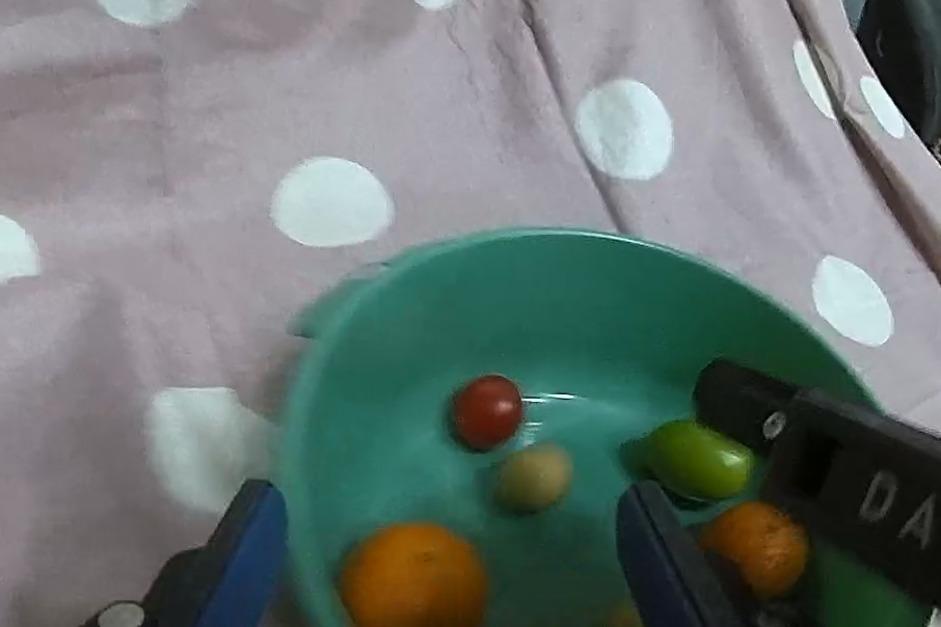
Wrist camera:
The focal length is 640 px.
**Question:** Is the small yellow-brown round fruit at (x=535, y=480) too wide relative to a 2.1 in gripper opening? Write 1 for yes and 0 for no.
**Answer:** 0

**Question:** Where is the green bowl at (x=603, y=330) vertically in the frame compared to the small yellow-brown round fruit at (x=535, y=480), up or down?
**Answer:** up

